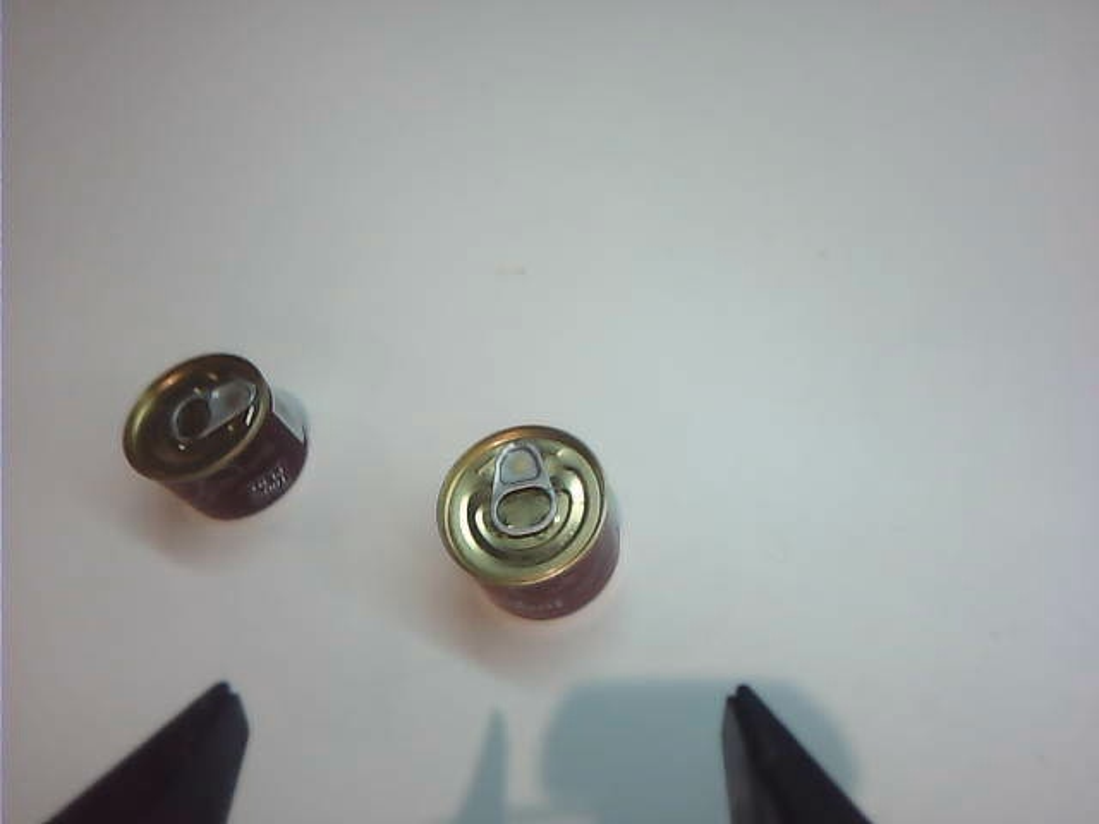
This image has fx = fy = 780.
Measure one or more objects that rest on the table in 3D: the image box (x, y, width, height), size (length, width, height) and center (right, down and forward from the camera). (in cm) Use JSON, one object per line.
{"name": "small metal can", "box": [438, 426, 182, 192], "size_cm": [5.4, 5.3, 3.7], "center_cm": [-0.5, 3.9, 25.8]}
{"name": "small metal can", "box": [124, 354, 183, 164], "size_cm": [5.4, 5.3, 3.8], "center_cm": [-12.4, 1.1, 30.5]}

